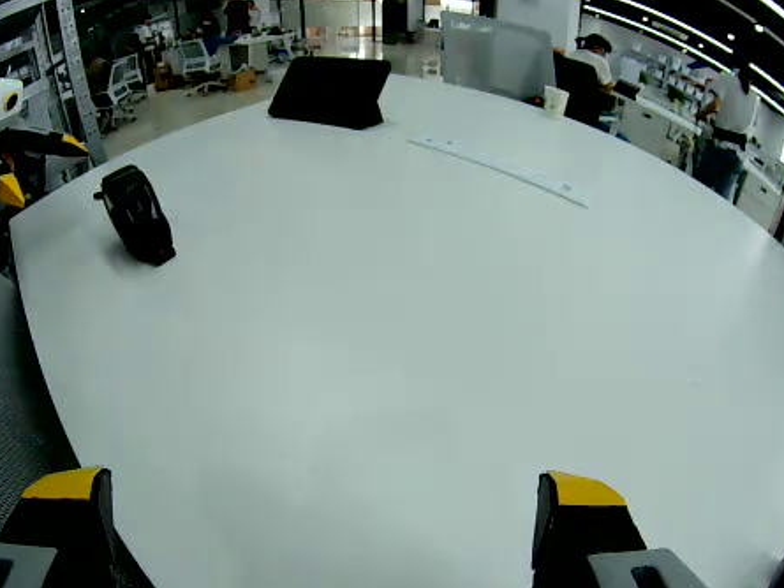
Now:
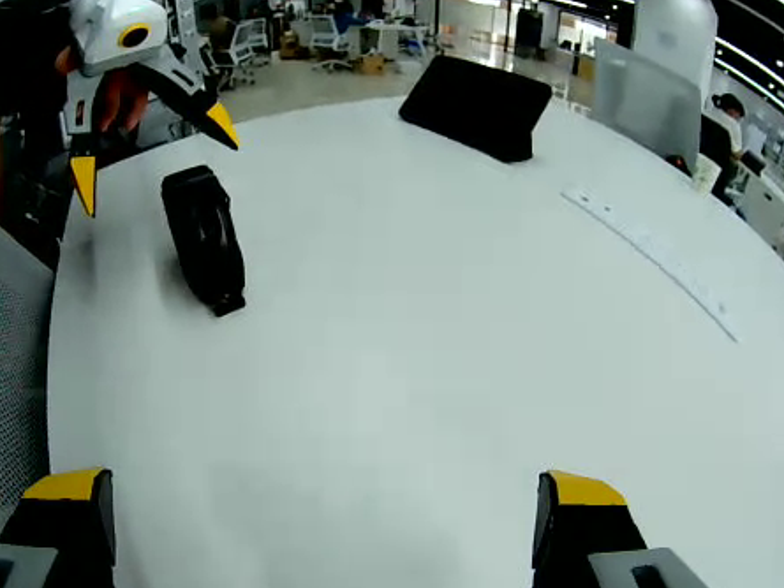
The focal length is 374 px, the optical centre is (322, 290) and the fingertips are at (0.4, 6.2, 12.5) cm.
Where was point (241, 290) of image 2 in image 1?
[171, 244]
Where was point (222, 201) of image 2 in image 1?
[147, 183]
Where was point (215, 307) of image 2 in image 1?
[154, 260]
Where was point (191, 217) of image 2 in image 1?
[126, 194]
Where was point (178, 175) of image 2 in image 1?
[111, 174]
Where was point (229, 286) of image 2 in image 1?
[163, 243]
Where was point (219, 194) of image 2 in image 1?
[144, 180]
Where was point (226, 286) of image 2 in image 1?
[160, 244]
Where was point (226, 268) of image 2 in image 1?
[158, 232]
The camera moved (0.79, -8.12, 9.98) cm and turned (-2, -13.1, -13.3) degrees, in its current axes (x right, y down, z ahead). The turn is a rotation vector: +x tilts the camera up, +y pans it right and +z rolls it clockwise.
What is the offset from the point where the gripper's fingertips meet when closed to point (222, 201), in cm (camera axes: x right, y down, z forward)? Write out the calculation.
In image 1: (147, 183)
Lens distortion: too large to triangulate
Estimated depth ~ 25.8 cm
Right of the camera ~ -7.2 cm
Down from the camera ~ -6.5 cm
From the fingertips = (right, down, depth) - fingertips = (-7.2, -6.5, 25.8) - (0.4, 6.2, 12.5) = (-7.6, -12.7, 13.3) cm
Between the fingers? no
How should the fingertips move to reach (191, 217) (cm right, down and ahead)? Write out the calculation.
In image 1: (126, 194)
Lens distortion: too large to triangulate
Estimated depth ~ 24.8 cm
Right of the camera ~ -9.2 cm
Down from the camera ~ -5.2 cm
From the fingertips = (right, down, depth) - fingertips = (-9.2, -5.2, 24.8) - (0.4, 6.2, 12.5) = (-9.6, -11.4, 12.3) cm
Between the fingers? no
